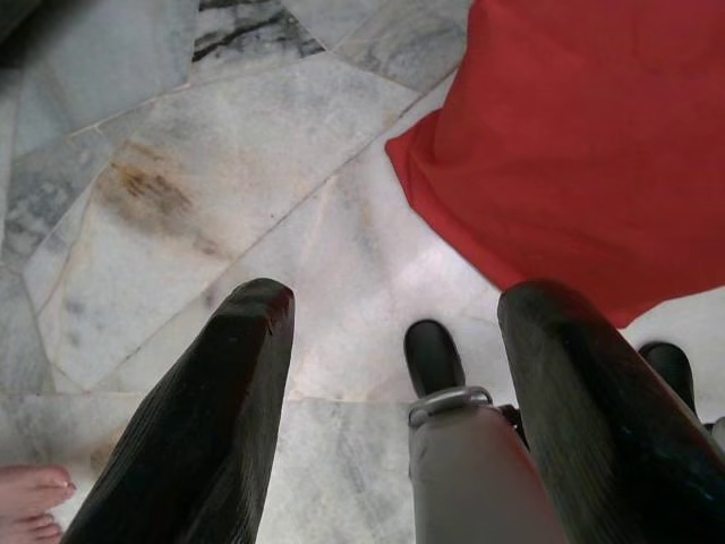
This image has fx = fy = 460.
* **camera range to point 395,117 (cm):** 64
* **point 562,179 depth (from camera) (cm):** 40
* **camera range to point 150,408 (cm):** 6
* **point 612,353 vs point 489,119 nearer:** point 612,353
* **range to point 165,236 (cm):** 68
